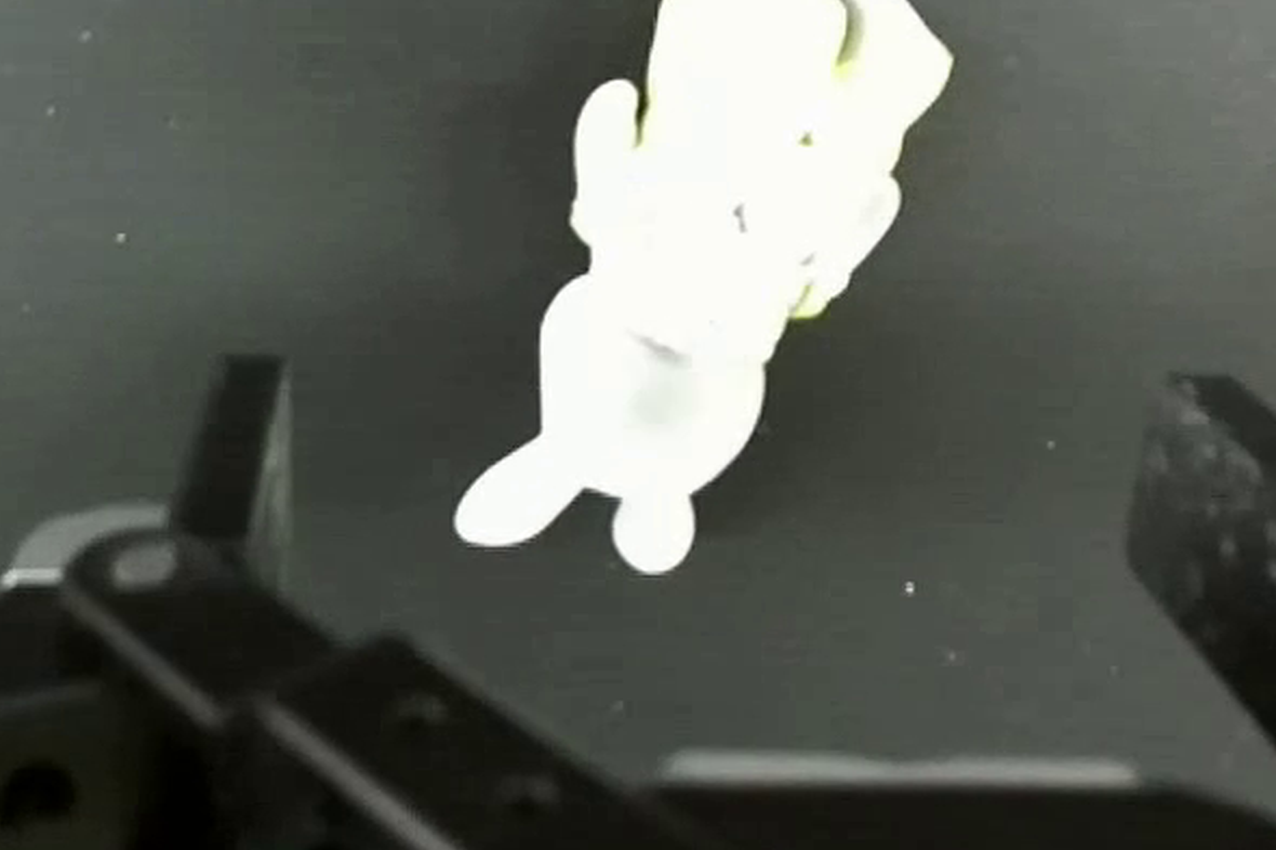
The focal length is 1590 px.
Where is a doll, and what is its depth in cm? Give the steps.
Pixel: (708, 213)
Endpoints: (569, 218), (820, 313)
Span in pixels = √((820 - 569)² + (313 - 218)²) = 268 px
Physical span ≈ 4.0 cm
Distance from the camera = focal length · physical span / span in pixels = 1590 · 4.0 / 268 = 23.7 cm
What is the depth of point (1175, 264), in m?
0.244
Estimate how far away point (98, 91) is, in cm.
23.5
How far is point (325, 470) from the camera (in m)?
0.260
